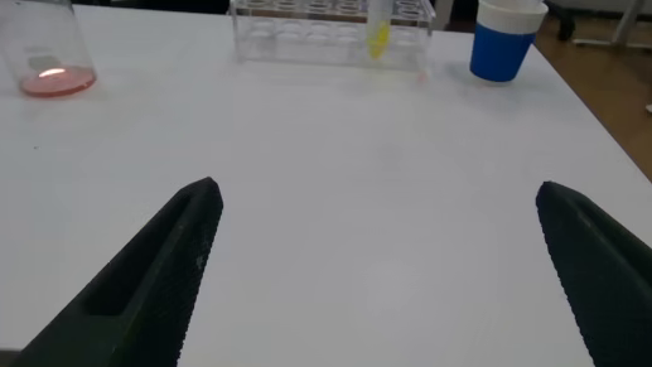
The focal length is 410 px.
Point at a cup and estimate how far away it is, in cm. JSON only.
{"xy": [510, 17], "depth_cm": 45.4}
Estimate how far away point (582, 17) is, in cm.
316.5
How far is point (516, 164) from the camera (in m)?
0.392
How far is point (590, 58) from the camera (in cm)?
254.2
